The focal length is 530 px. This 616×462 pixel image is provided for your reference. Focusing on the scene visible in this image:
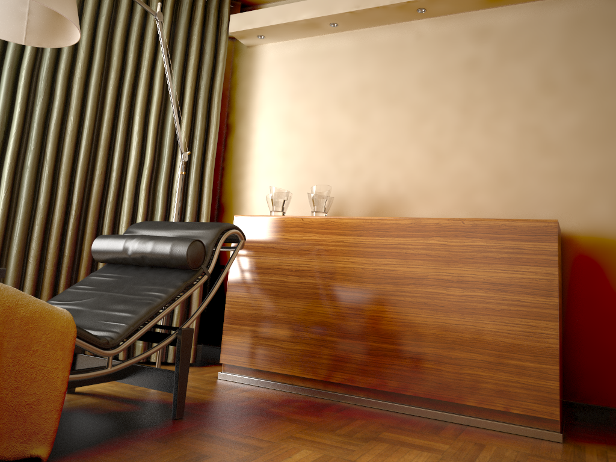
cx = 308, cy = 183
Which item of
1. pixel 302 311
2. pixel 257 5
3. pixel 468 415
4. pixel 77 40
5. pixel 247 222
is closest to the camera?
pixel 77 40

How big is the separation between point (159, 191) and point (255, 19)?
1.29m

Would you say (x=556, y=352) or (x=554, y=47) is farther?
(x=554, y=47)

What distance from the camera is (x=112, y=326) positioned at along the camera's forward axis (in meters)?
1.91

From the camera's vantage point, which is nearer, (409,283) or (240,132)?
(409,283)

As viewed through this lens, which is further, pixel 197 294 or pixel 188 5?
pixel 188 5

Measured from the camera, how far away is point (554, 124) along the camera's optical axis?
2.77 m

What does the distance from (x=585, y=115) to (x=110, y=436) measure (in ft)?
8.43

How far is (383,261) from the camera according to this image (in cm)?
259

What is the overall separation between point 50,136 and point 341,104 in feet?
5.80

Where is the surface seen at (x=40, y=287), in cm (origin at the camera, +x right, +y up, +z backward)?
(-156, -61, -310)

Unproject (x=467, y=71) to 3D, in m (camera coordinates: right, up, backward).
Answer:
(0.91, 0.64, -3.04)

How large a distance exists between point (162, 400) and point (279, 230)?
1.01m

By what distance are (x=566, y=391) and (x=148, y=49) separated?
10.1 feet

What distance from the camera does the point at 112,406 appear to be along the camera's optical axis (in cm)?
216

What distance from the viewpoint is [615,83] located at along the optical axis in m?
2.68

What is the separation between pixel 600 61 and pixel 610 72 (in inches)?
3.2

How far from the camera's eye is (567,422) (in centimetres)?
248

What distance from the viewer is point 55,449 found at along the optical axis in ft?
5.34

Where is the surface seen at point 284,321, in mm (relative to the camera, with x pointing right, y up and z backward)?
(-120, -719, -2760)

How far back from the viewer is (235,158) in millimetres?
3655

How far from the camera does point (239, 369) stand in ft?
9.38

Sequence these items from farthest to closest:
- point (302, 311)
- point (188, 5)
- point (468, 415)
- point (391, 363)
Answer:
point (188, 5)
point (302, 311)
point (391, 363)
point (468, 415)
